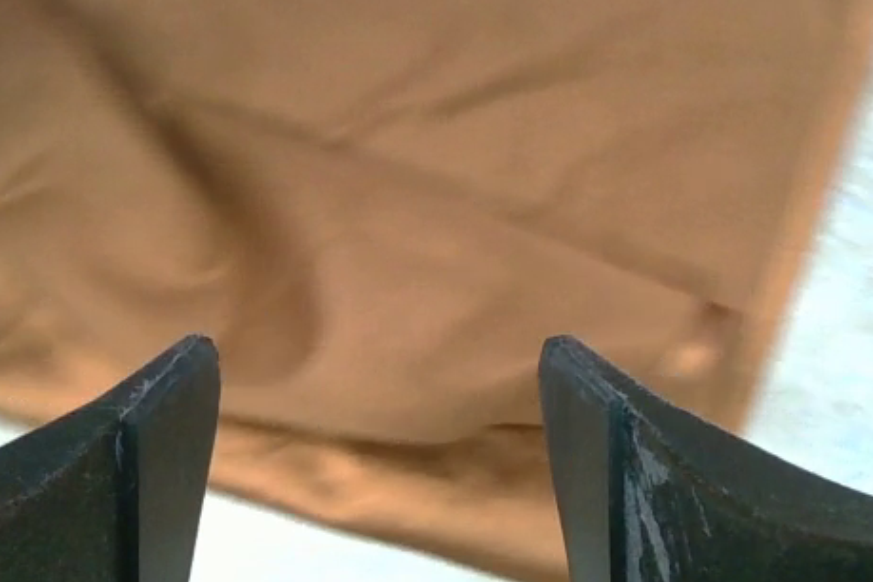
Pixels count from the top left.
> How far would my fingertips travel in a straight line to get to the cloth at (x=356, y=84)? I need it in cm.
12.6
